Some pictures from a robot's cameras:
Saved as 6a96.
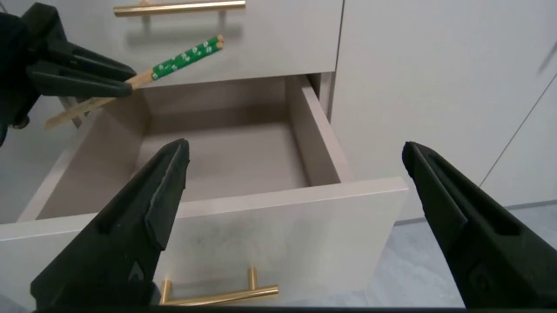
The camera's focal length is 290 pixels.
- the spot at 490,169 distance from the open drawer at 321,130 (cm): 50.2
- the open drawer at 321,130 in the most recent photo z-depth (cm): 36.1
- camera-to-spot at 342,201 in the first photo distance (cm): 24.7
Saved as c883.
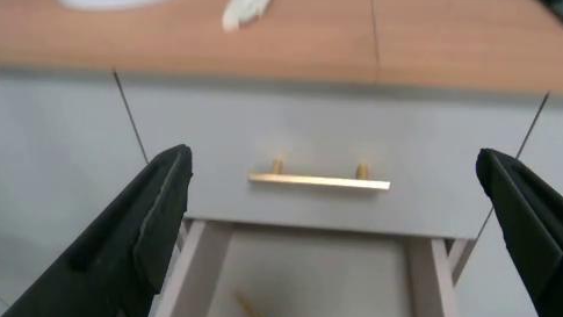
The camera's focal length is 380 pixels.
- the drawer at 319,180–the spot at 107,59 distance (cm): 22.1
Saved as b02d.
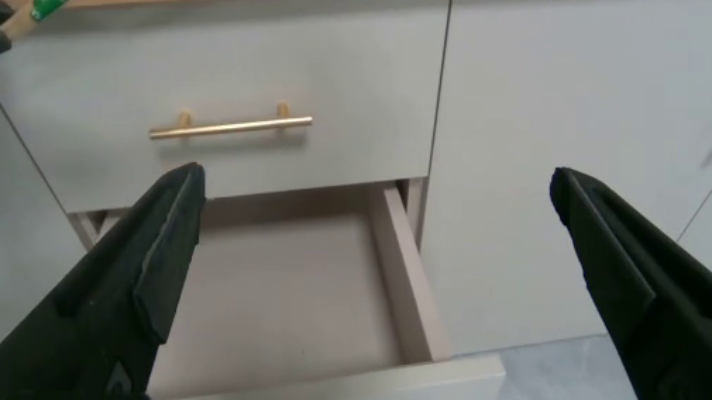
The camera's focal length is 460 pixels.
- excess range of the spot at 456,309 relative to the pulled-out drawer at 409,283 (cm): 25.3
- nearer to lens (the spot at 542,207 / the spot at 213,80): spot at 213,80
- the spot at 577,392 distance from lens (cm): 83.2
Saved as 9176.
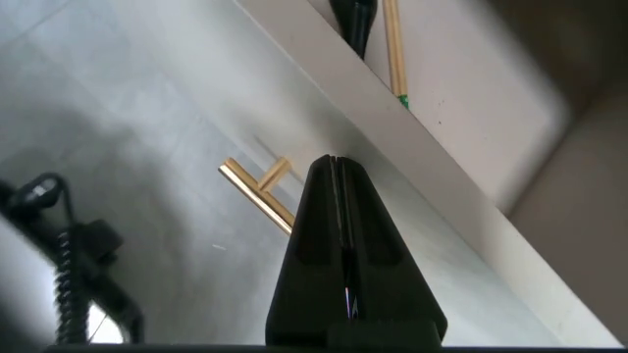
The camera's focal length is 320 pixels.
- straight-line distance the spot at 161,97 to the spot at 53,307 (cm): 40.3
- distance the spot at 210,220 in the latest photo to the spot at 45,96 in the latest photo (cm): 37.8
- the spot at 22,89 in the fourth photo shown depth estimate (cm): 57.9
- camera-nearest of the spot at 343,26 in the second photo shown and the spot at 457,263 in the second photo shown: spot at 343,26 in the second photo shown
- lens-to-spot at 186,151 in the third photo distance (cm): 43.4
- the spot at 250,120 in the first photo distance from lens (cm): 57.5
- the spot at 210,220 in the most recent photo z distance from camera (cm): 64.1
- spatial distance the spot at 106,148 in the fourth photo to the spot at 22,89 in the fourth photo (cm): 17.5
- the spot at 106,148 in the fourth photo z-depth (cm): 60.7
